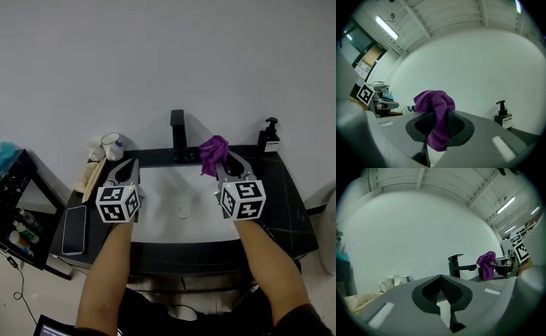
point-to-point distance the spot at pixel x=403, y=66–the cloth @ x=441, y=113	163.9 cm.
the spot at pixel x=403, y=65 camera depth	120.6 cm.
farther of the cloth @ x=441, y=113 and the spot at pixel x=436, y=65	The spot at pixel x=436, y=65.
viewer distance to the spot at pixel x=400, y=60	170.4 cm.
camera proximity the spot at pixel x=472, y=72 vs the spot at pixel x=477, y=107	The spot at pixel x=477, y=107.
the spot at pixel x=403, y=66 distance from lens	117.4 cm.
the spot at pixel x=475, y=74 depth from viewpoint	28.4 cm.
the spot at pixel x=475, y=74 to the spot at pixel x=472, y=72 dist	2.8 cm.
